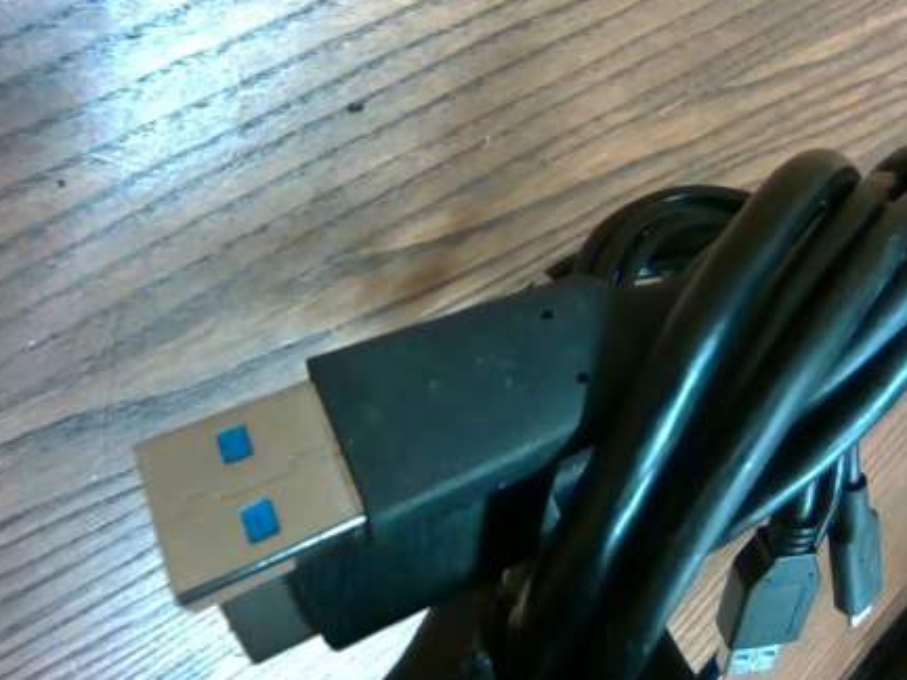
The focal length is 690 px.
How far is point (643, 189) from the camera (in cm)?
21.6
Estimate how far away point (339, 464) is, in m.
0.073
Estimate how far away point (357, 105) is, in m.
0.157
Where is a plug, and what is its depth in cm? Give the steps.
Pixel: (246, 475)
Edge pixels: (217, 414), (277, 575)
Size in the image = √((277 − 217)² + (575 − 414)²) = 172 px
Actual size ≈ 1.9 cm
Depth = focal length × actual size / size in the image = 690 × 1.9 / 172 = 7.6 cm
